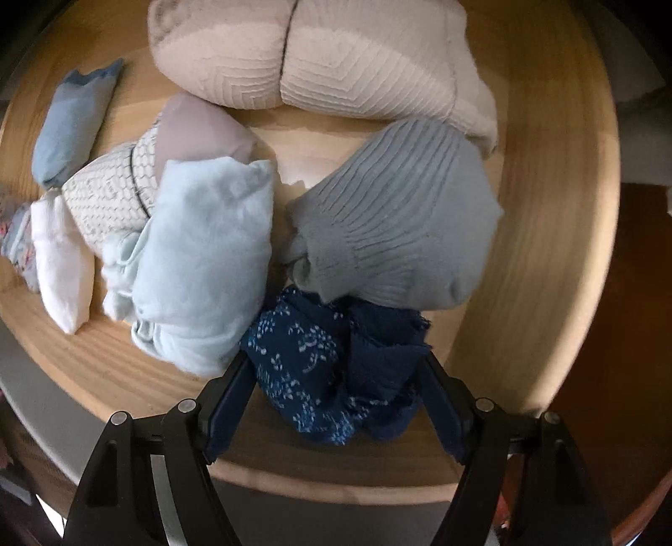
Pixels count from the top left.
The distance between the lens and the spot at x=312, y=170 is eleven centimetres.
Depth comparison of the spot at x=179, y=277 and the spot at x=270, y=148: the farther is the spot at x=270, y=148.
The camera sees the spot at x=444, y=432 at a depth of seven centimetres.
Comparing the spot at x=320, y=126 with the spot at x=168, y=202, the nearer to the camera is the spot at x=168, y=202.
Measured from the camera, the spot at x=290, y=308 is ten centimetres away.
